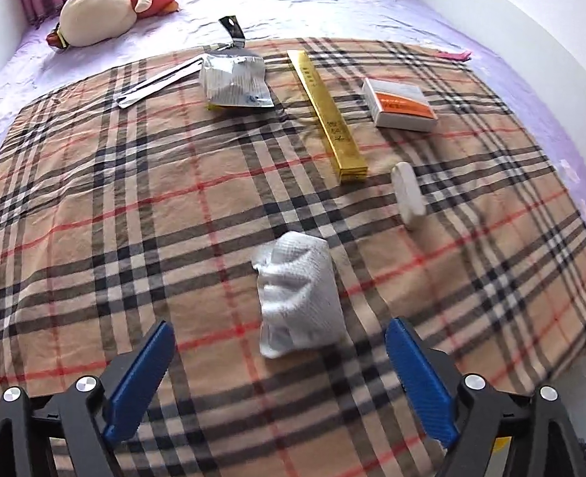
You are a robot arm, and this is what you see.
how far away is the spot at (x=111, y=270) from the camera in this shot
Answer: 0.137 m.
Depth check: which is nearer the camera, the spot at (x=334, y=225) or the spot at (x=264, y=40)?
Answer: The spot at (x=334, y=225).
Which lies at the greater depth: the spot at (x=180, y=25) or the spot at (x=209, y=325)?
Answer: The spot at (x=180, y=25).
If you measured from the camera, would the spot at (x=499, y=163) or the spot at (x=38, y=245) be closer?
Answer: The spot at (x=38, y=245).
